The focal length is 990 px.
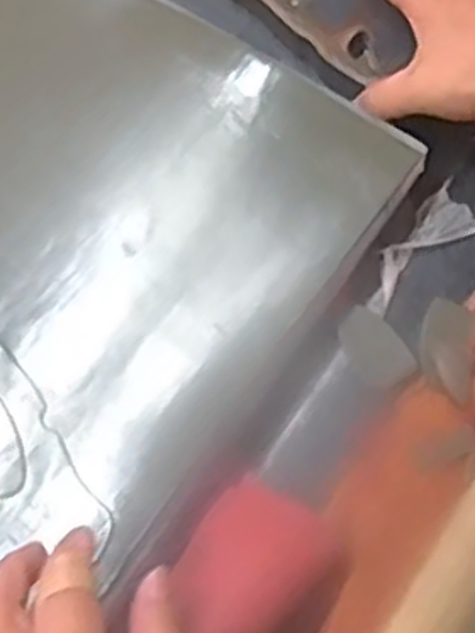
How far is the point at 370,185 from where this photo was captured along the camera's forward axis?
0.502 meters

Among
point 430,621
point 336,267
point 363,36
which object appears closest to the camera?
point 430,621

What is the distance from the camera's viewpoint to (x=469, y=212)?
1.737 ft

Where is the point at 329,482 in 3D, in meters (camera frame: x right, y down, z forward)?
(0.045, 0.080, 0.483)

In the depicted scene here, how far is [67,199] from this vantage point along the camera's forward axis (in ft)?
1.648

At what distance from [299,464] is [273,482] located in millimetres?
16

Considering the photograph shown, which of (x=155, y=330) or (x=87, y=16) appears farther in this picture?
(x=87, y=16)

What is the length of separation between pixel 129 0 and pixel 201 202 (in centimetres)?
13.7

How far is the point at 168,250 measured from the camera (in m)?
0.491

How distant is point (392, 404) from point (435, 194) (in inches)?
4.85

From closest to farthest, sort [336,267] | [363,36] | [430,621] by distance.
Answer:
[430,621] < [336,267] < [363,36]

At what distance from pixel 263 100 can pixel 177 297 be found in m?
0.117

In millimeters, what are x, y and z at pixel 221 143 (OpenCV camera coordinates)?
(-8, -89, 501)

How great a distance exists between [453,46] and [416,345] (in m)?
0.153

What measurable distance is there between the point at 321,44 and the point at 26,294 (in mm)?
214

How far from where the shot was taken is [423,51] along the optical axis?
0.497 metres

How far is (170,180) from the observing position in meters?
0.498

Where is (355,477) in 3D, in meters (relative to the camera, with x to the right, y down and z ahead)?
(0.058, 0.078, 0.485)

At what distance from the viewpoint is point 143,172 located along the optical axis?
501 mm

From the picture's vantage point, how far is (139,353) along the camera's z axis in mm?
476

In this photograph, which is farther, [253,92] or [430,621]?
[253,92]

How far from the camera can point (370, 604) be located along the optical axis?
47.0 centimetres
